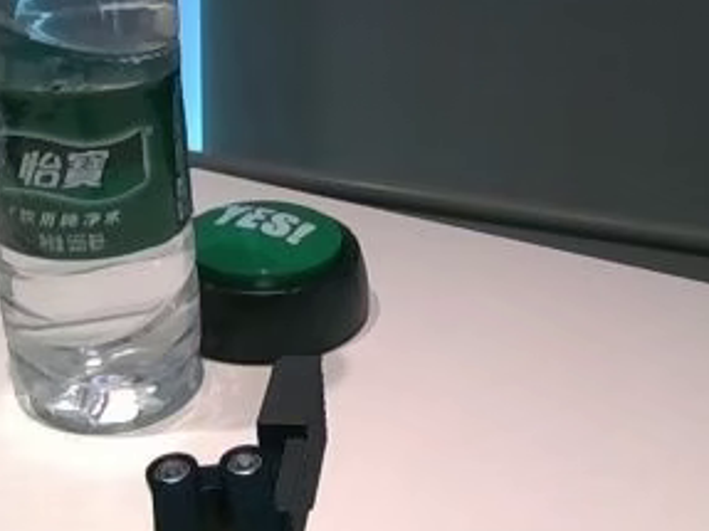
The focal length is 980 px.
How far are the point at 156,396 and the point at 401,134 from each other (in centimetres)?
72.2

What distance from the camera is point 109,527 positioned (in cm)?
30.6

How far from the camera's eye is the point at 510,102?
3.195 ft

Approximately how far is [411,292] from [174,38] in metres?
0.176

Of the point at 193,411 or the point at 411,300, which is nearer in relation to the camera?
the point at 193,411

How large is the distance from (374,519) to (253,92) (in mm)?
810

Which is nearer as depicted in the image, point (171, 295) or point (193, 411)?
point (171, 295)

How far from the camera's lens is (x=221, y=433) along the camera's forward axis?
1.134ft

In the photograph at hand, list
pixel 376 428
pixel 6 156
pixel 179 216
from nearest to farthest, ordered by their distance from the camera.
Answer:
pixel 6 156
pixel 179 216
pixel 376 428

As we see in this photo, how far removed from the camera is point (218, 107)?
109.2 cm

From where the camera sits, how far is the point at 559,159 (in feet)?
3.235

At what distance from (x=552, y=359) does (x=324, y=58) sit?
0.685m

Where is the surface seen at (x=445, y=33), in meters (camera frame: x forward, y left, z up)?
(0.962, -0.091, 0.230)

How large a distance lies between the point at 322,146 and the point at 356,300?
2.242 ft

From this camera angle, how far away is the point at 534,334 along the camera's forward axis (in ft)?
1.329

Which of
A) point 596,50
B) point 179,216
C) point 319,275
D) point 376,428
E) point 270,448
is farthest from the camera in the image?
point 596,50

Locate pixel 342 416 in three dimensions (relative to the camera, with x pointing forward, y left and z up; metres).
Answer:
(0.356, 0.004, -0.055)

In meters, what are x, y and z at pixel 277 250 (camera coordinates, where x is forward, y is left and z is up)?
(0.386, 0.029, 0.006)

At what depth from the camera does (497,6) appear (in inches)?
36.65

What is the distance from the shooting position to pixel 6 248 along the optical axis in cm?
31.2

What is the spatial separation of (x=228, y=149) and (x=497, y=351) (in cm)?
76.3

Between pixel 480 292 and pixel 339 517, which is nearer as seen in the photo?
pixel 339 517

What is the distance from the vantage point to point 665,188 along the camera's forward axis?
0.961 m
